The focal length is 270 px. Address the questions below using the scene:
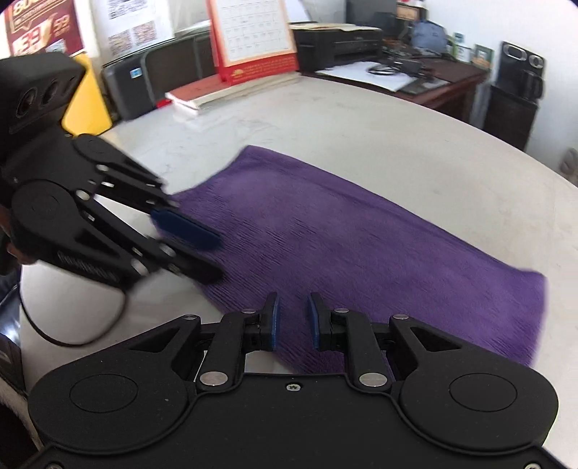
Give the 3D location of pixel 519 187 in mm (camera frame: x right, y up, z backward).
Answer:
(296, 63, -257)

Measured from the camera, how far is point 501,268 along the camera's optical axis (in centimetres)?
17.4

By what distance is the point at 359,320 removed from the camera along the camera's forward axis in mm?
88

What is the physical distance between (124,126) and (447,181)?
2.251 ft

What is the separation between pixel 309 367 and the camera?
14.7 centimetres

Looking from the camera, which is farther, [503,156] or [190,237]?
[503,156]

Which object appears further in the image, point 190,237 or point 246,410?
point 190,237

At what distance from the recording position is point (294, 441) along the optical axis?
0.04 meters

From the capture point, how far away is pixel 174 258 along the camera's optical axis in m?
0.17

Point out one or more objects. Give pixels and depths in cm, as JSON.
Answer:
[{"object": "towel", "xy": [343, 230], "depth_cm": 22.2}, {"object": "printer", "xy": [336, 43], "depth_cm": 67.8}, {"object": "red desk calendar", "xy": [252, 36], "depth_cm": 46.1}]

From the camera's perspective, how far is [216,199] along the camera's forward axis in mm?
267

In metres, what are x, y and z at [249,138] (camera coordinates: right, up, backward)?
(-0.064, 0.140, -0.373)

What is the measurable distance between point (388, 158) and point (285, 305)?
22.7 centimetres

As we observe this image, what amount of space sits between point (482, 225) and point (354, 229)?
0.14 m

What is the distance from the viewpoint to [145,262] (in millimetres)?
147

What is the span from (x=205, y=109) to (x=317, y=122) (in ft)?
0.81

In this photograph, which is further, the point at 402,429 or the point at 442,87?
the point at 442,87

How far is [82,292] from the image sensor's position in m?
0.20
